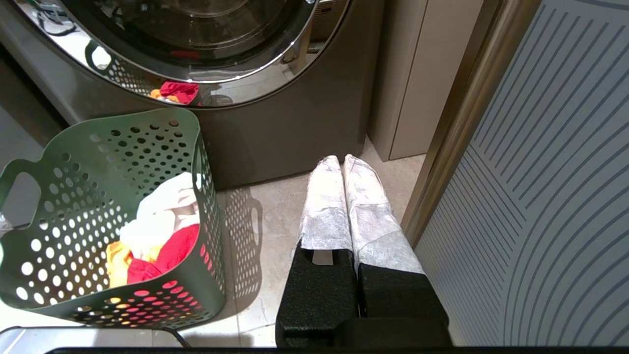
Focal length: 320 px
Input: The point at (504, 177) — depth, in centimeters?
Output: 36
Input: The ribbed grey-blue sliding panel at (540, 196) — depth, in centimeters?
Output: 31
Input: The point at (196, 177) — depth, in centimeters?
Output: 53
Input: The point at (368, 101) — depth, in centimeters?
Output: 78
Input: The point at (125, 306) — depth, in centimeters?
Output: 45
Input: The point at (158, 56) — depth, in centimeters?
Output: 55
